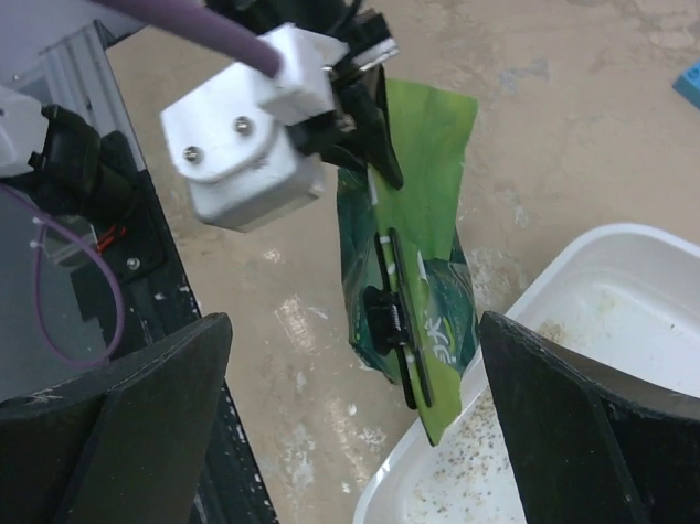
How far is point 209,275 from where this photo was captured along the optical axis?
48.5cm

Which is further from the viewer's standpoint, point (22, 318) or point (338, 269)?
point (22, 318)

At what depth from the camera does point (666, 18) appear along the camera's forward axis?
461 millimetres

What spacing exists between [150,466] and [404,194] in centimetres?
22.7

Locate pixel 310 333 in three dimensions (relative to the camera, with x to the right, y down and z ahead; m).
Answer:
(-0.040, 0.073, 0.444)

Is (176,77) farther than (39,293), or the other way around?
(176,77)

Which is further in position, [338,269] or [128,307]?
[128,307]

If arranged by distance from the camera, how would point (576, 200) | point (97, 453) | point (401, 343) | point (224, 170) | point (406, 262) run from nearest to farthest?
point (97, 453), point (224, 170), point (401, 343), point (406, 262), point (576, 200)

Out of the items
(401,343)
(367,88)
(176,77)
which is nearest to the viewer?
(367,88)

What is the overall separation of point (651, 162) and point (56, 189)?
57.4cm

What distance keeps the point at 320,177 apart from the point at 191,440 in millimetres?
89

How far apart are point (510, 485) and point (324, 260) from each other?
0.274 meters

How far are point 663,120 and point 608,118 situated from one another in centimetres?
5.1

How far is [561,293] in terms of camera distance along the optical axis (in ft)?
1.319

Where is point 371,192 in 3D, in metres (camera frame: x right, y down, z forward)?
(0.013, -0.040, 0.252)

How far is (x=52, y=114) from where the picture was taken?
393 millimetres

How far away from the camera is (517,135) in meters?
0.459

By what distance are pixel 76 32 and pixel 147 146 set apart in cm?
23.7

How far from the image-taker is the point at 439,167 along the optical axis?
303 mm

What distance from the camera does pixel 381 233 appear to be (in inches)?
9.67

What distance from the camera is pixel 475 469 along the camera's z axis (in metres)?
0.378

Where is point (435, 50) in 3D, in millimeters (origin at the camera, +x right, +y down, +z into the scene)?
(100, -248, 506)

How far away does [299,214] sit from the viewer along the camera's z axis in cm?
48.3
